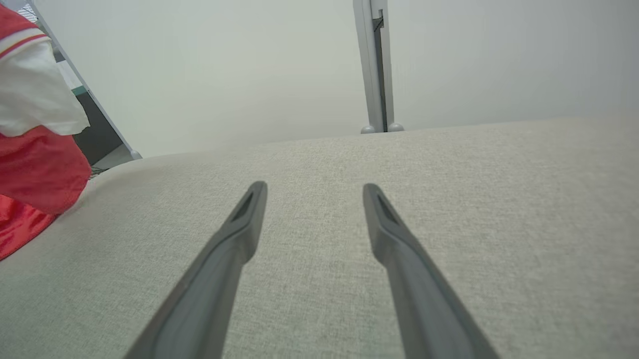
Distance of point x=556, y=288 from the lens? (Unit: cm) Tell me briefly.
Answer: The camera is separated from point x=556, y=288 by 13.6 cm.
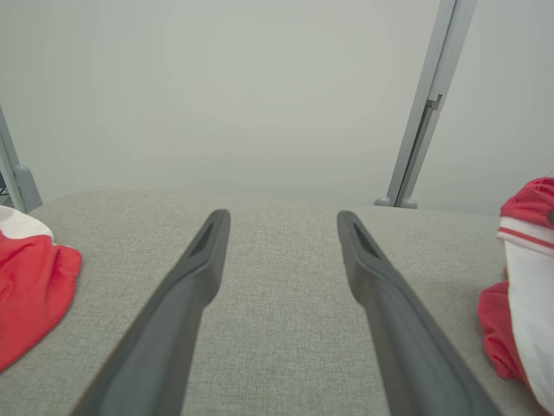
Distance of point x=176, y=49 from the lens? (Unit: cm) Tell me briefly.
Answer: The camera is separated from point x=176, y=49 by 59.5 cm.
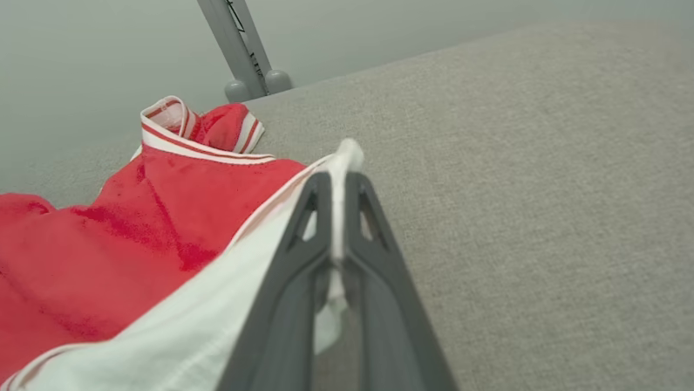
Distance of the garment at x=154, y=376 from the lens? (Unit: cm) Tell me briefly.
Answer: The camera is separated from the garment at x=154, y=376 by 11.2 cm.
